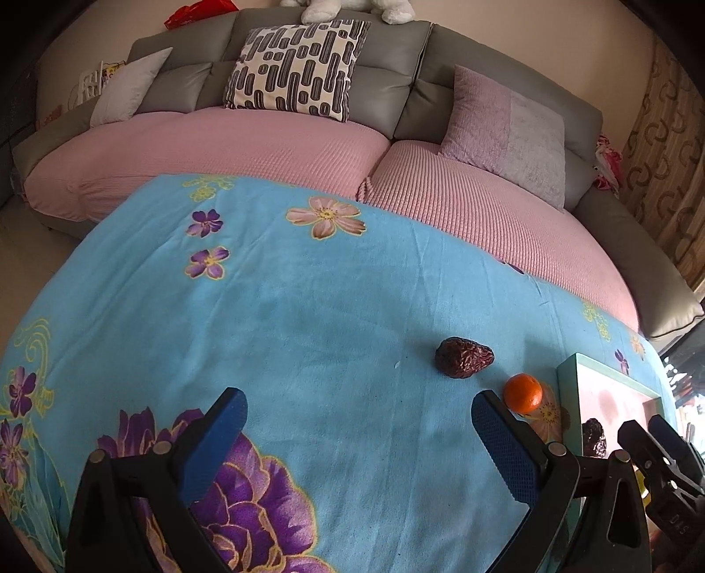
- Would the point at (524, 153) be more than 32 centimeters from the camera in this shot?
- Yep.
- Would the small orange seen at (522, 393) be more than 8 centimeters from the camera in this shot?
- Yep.
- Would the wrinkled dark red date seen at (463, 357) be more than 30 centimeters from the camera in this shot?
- Nope.
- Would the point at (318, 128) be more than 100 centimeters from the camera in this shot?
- Nope.
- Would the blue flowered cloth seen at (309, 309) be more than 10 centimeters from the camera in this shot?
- Yep.
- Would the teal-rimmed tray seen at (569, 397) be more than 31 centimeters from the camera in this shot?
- Nope.
